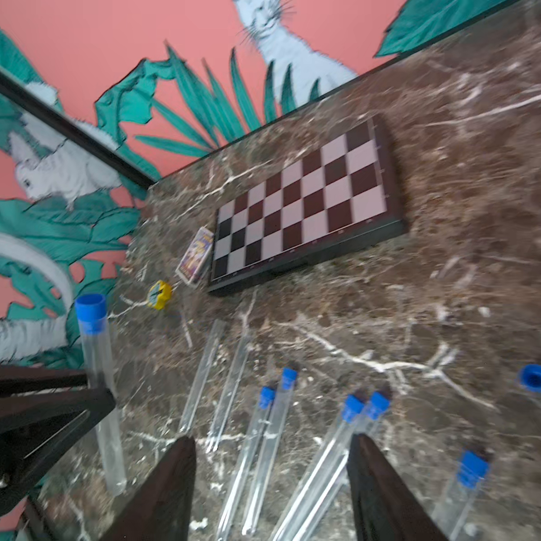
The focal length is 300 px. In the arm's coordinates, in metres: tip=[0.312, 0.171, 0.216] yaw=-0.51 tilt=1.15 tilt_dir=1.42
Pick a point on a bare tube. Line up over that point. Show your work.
Bare tube: pixel (215, 333)
Spot straight below the gripper: (431, 470)
Offset right in the image ≈ -0.245 m
Offset up in the image ≈ 0.161 m
Image right, in the arm's axes = (cos(yaw), sin(yaw)) = (cos(-0.51), sin(-0.51)) = (0.873, -0.488)
Image up, in the arm's axes = (-sin(yaw), cos(yaw)) = (0.488, 0.873)
Move = offset right × image right + offset up × image up = -0.245 × (0.873, -0.488) + 0.161 × (0.488, 0.873) = (-0.135, 0.260) m
Target = tip + move = (0.312, 0.171) + (-0.135, 0.260) = (0.177, 0.431) m
Length of the move = √((-0.135)² + 0.260²) = 0.293 m
Already lined up (within 0.02 m)? 0.293 ≥ 0.02, so no
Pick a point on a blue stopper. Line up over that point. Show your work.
Blue stopper: pixel (537, 376)
Spot straight below the gripper: (431, 470)
Offset right in the image ≈ 0.084 m
Offset up in the image ≈ 0.051 m
Image right, in the arm's axes = (cos(yaw), sin(yaw)) = (cos(-0.51), sin(-0.51)) = (0.873, -0.488)
Image up, in the arm's axes = (-sin(yaw), cos(yaw)) = (0.488, 0.873)
Move = offset right × image right + offset up × image up = 0.084 × (0.873, -0.488) + 0.051 × (0.488, 0.873) = (0.098, 0.004) m
Target = tip + move = (0.312, 0.171) + (0.098, 0.004) = (0.410, 0.175) m
Length of the move = √(0.098² + 0.004²) = 0.098 m
Already lined up (within 0.02 m)? 0.098 ≥ 0.02, so no
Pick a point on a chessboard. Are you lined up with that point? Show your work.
Chessboard: pixel (327, 207)
Spot straight below the gripper: (431, 470)
Offset right in the image ≈ -0.039 m
Offset up in the image ≈ 0.245 m
Image right, in the arm's axes = (cos(yaw), sin(yaw)) = (cos(-0.51), sin(-0.51)) = (0.873, -0.488)
Image up, in the arm's axes = (-sin(yaw), cos(yaw)) = (0.488, 0.873)
Move = offset right × image right + offset up × image up = -0.039 × (0.873, -0.488) + 0.245 × (0.488, 0.873) = (0.086, 0.233) m
Target = tip + move = (0.312, 0.171) + (0.086, 0.233) = (0.398, 0.404) m
Length of the move = √(0.086² + 0.233²) = 0.248 m
Lined up (within 0.02 m)? 0.248 ≥ 0.02, so no
